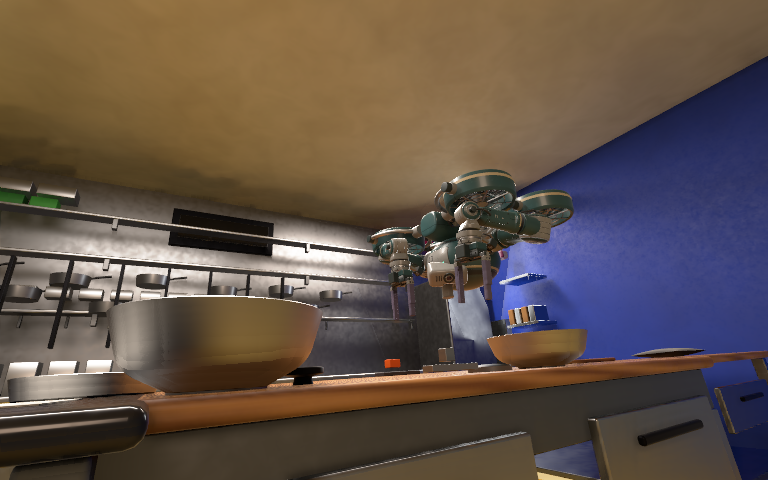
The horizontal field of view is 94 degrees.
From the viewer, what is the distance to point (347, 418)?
578 mm

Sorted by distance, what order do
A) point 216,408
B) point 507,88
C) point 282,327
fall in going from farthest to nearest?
point 507,88
point 282,327
point 216,408

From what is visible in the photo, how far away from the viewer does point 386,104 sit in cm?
294.1

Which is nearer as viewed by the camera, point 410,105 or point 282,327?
point 282,327

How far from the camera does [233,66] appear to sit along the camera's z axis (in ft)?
8.19

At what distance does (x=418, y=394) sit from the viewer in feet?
2.05

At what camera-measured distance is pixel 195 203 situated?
418.5 centimetres

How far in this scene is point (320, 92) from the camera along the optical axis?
277.2 cm

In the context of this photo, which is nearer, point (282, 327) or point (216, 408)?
point (216, 408)

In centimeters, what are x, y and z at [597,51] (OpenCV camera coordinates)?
(153.2, -135.3, 256.9)

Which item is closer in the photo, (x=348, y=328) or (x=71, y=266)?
(x=71, y=266)

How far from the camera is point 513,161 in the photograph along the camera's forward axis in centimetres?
388.3

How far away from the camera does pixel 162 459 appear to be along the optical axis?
44.4 centimetres

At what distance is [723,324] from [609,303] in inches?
32.60

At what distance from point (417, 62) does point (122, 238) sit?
3387 millimetres

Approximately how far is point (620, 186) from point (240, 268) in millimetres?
3948

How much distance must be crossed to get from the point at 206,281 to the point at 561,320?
3.89m

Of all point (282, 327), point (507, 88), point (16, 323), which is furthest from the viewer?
point (16, 323)

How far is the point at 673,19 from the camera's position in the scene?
2363 millimetres

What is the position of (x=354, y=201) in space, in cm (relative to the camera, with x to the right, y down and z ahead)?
(-37.4, -48.8, 453.6)

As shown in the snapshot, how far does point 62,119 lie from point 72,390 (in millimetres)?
3185

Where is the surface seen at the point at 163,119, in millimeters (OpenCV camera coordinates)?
(-1812, -990, 2943)

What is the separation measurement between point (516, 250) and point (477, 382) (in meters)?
4.02
